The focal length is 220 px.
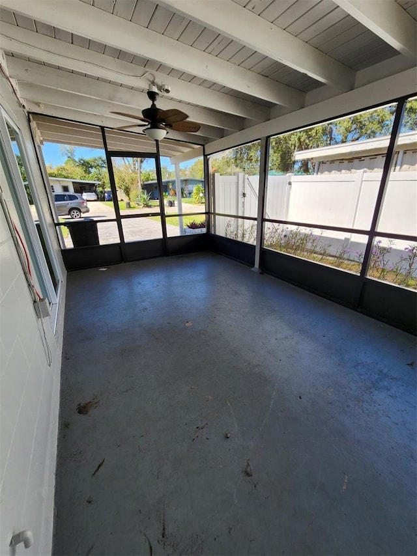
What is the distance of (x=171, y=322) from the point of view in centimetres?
281

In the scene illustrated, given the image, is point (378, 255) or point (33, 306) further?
point (378, 255)

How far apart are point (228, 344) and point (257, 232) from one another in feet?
8.60

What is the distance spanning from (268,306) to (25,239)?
2950 millimetres

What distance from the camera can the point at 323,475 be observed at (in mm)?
1292

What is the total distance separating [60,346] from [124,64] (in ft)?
10.3

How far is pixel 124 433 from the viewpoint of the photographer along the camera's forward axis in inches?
60.2

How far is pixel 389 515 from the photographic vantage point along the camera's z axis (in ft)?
3.71

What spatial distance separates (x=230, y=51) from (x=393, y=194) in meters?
2.36

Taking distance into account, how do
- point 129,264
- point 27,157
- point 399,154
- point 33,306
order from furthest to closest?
point 129,264 → point 27,157 → point 399,154 → point 33,306

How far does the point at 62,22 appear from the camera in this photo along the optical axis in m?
1.71

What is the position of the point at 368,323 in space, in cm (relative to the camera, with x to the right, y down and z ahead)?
(194, 56, 271)

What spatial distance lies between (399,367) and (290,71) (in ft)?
11.3

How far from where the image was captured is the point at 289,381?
1930 millimetres

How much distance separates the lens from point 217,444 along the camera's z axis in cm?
146

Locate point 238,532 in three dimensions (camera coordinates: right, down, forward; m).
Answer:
(0.14, 1.23, 1.08)

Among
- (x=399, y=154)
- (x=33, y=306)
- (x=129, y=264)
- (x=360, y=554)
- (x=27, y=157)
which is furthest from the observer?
(x=129, y=264)

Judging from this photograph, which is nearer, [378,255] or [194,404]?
[194,404]

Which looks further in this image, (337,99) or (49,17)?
(337,99)

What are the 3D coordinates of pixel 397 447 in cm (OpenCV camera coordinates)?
(121, 109, 142)

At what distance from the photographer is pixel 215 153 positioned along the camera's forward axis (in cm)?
510

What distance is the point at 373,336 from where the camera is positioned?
2490mm

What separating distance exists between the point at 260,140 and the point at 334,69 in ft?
5.22
